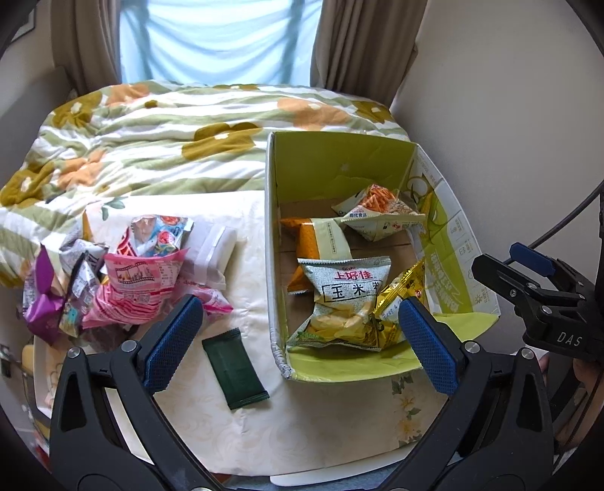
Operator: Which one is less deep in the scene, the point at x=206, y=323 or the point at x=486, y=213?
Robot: the point at x=206, y=323
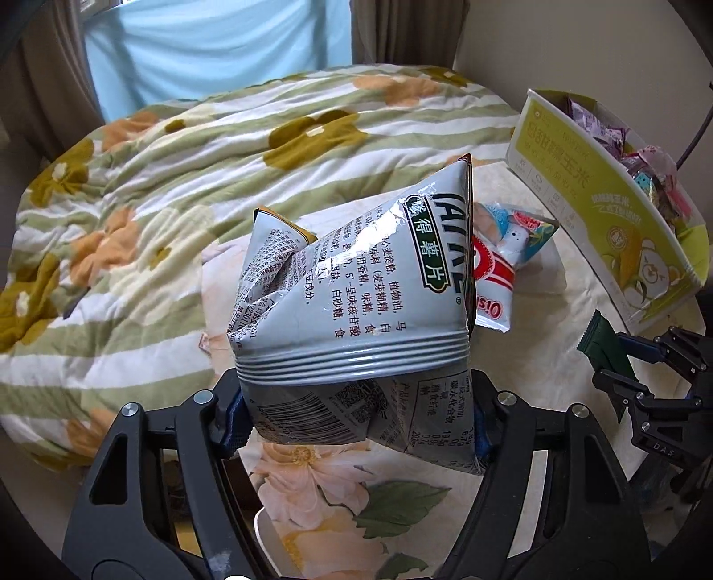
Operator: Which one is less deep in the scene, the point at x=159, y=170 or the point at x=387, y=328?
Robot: the point at x=387, y=328
